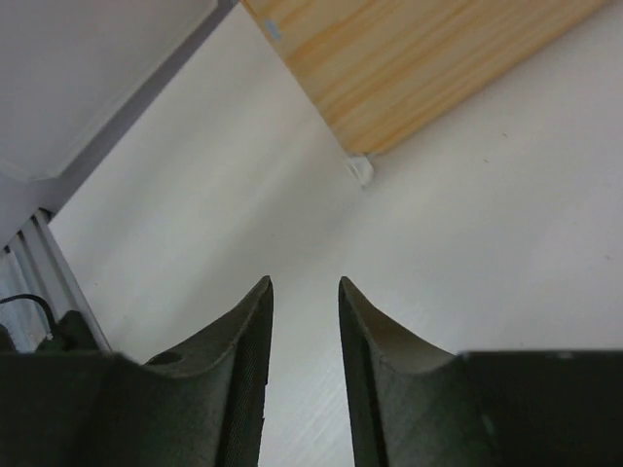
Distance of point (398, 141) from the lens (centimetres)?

approx. 33.8 centimetres

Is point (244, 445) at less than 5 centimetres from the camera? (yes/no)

no

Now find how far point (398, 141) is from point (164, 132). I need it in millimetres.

approx. 315 millimetres

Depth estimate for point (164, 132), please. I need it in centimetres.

approx. 49.5 centimetres

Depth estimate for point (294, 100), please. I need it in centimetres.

approx. 41.5 centimetres

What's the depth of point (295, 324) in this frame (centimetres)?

approx. 32.0 centimetres

